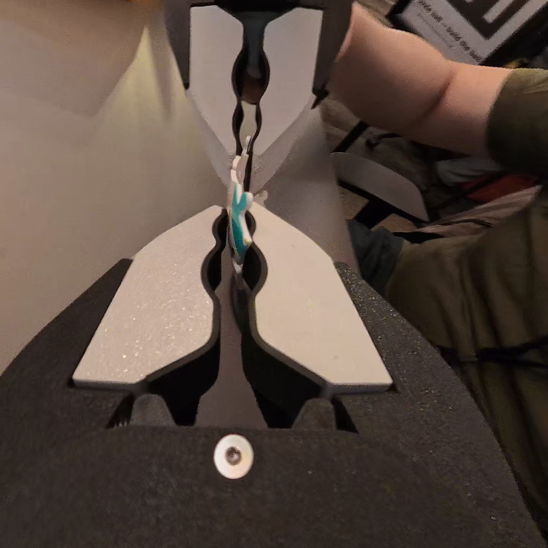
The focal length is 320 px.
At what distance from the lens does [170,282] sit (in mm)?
85

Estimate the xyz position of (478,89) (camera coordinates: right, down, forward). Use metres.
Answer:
(0.222, -0.206, 0.360)

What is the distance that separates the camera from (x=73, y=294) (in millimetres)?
177

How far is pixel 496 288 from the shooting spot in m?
0.376

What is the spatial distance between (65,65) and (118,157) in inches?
3.79

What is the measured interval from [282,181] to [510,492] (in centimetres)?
28.0

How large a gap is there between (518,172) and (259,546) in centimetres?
47.5

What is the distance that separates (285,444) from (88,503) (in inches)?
1.14

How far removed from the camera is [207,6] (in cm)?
13.8

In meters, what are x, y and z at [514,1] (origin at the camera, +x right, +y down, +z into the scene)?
(0.406, -0.468, 0.545)

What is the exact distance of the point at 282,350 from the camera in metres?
0.073

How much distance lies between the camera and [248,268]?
105 mm

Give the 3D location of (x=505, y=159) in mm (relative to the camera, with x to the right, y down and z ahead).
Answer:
(260, -134, 388)

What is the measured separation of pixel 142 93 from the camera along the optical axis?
256 millimetres

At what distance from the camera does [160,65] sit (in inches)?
11.02

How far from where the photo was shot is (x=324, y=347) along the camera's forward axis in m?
0.076
